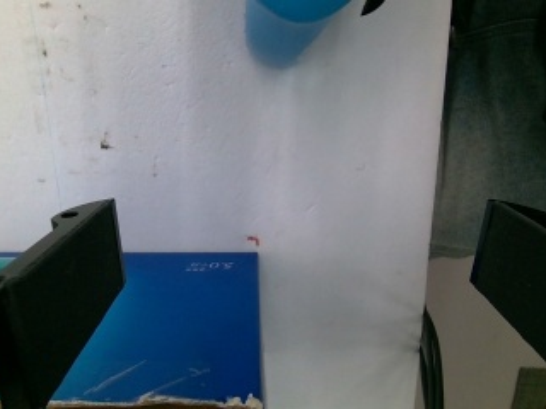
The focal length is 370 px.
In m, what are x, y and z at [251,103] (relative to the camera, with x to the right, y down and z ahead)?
(-0.016, -0.076, 0.275)

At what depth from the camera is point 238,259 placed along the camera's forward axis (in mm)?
283

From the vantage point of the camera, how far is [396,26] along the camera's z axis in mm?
269

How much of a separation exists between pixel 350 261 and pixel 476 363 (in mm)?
1222

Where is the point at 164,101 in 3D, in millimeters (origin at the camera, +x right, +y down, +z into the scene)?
(-80, -76, 272)

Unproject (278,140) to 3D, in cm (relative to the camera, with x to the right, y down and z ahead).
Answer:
(0.4, -4.9, 28.2)

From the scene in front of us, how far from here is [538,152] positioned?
349mm

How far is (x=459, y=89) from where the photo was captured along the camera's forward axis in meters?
0.375

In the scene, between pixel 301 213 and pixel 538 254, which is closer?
pixel 538 254

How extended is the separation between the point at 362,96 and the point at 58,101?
22.5cm

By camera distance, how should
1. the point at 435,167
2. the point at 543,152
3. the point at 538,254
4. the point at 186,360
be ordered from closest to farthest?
1. the point at 538,254
2. the point at 186,360
3. the point at 435,167
4. the point at 543,152

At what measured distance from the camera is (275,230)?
0.977 ft

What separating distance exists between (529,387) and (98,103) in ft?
5.228

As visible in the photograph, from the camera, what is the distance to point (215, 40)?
10.40 inches

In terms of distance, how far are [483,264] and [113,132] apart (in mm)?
258

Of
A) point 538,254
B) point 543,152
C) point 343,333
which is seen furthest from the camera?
point 543,152

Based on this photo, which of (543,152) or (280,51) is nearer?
(280,51)

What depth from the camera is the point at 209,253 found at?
0.295 m

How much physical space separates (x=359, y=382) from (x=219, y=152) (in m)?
0.237

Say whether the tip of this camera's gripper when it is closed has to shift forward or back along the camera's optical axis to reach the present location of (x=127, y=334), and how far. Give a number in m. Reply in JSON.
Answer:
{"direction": "forward", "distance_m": 0.072}

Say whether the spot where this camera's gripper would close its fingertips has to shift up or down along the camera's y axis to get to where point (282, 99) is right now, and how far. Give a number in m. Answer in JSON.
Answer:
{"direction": "up", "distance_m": 0.086}

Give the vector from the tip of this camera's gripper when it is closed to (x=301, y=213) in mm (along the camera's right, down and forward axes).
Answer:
(15, 0, 182)

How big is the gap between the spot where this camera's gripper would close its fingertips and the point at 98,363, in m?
0.117

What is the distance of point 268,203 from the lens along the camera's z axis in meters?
0.293

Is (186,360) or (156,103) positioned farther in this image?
(156,103)

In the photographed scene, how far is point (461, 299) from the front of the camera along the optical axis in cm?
117.7

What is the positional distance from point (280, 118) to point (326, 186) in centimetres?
6.4
